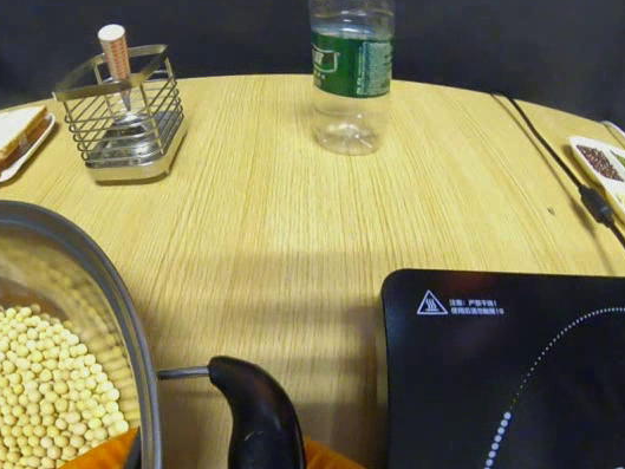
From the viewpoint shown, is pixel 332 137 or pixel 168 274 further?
pixel 332 137

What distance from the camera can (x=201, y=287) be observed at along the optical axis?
9.03 inches

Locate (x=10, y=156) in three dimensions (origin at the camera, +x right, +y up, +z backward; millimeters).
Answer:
(-312, 114, -323)

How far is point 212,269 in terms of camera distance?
0.240 meters

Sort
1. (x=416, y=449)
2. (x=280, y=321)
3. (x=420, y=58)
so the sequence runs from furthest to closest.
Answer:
(x=420, y=58) > (x=280, y=321) > (x=416, y=449)

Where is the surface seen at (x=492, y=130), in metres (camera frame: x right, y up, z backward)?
(0.206, 0.134, -0.388)

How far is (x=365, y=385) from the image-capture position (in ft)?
0.606

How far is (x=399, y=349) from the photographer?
15.9cm

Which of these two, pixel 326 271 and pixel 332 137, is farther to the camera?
pixel 332 137

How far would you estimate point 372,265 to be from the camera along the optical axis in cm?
24.5

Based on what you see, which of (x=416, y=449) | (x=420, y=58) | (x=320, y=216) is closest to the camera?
(x=416, y=449)

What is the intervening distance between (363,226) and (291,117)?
0.196 metres

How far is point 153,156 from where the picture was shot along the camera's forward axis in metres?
0.307

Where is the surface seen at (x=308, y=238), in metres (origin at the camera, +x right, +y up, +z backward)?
(-0.002, -0.002, -0.263)

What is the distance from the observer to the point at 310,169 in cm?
32.1

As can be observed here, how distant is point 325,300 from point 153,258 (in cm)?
12.0

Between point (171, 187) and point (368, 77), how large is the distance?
190mm

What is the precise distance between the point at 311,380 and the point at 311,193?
0.536ft

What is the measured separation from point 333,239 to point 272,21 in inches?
17.34

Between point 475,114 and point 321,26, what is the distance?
0.242 meters

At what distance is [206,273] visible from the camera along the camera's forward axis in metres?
0.238

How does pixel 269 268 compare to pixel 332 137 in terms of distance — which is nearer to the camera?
pixel 269 268

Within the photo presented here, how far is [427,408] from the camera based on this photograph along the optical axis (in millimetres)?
139
